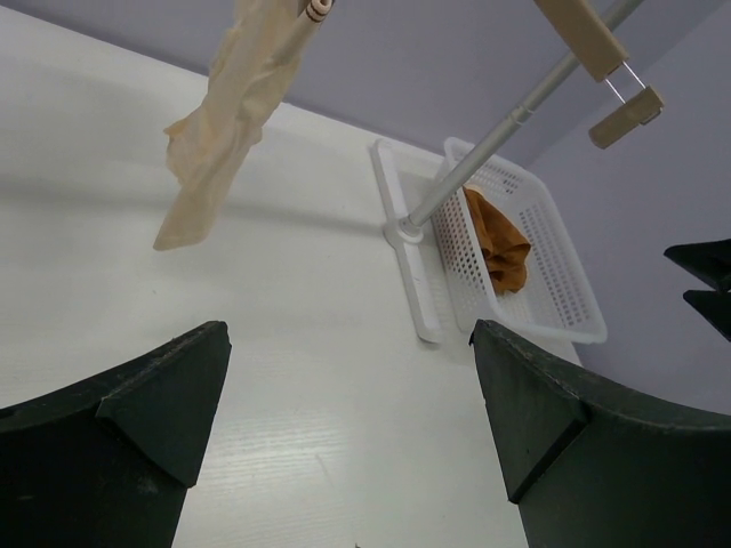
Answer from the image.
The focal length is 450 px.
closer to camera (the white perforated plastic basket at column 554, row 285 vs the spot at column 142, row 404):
spot at column 142, row 404
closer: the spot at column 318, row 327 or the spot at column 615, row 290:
spot at column 318, row 327
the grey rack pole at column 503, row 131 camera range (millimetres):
524
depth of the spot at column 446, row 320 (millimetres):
654
